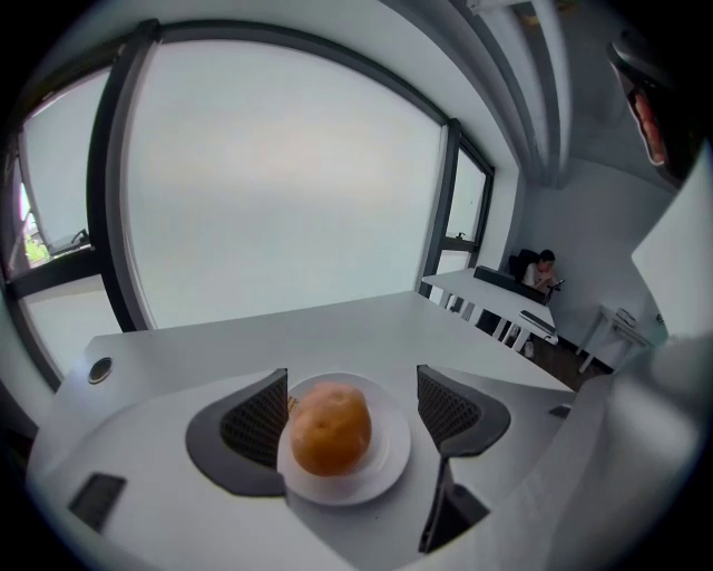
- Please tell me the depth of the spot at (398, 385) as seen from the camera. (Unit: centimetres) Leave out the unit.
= 24.4
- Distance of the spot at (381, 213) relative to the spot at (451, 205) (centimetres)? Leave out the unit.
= 68.1
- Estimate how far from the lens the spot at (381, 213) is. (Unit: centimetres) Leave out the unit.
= 84.9
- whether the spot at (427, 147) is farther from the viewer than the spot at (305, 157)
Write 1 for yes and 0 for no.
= 1
